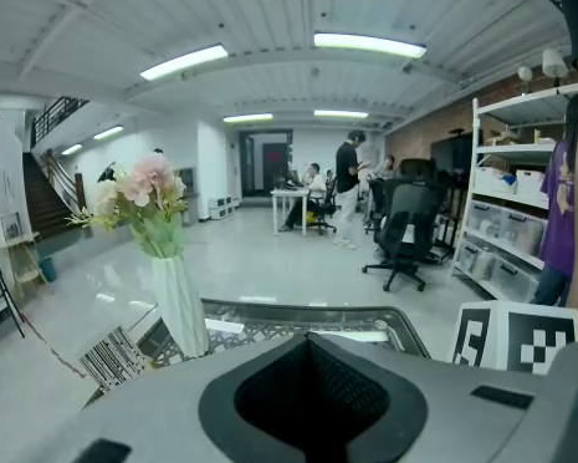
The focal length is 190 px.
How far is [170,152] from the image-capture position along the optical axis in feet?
12.495

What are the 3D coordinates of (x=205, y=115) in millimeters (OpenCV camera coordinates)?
(-1979, -2751, 3913)

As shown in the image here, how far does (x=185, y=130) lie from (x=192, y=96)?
2.428 feet

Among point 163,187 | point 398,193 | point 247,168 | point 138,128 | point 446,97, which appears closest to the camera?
point 163,187

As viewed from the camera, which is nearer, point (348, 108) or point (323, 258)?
point (323, 258)

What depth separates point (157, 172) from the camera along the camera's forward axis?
0.235 metres

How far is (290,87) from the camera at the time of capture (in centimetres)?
337.5

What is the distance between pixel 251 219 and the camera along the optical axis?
4463 millimetres

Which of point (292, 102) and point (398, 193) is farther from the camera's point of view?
point (292, 102)

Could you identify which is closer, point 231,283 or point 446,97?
point 231,283

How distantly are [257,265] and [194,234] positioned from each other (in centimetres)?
194.3

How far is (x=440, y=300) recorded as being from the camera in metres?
1.370

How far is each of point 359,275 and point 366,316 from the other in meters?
1.618

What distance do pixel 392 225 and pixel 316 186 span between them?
1991 mm

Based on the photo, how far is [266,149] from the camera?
5439 mm

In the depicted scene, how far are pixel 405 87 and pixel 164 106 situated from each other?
511.0 centimetres

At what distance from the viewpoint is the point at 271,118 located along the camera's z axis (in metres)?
4.712

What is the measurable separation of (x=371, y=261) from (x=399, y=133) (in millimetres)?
4353

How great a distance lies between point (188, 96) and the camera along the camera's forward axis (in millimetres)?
3281

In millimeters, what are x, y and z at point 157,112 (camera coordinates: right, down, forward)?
(-2919, -2639, 3354)

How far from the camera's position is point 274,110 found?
4162 millimetres

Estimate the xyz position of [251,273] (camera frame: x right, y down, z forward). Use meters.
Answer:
(-0.417, 0.461, 2.039)

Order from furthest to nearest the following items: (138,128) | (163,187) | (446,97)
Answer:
(138,128) > (446,97) > (163,187)
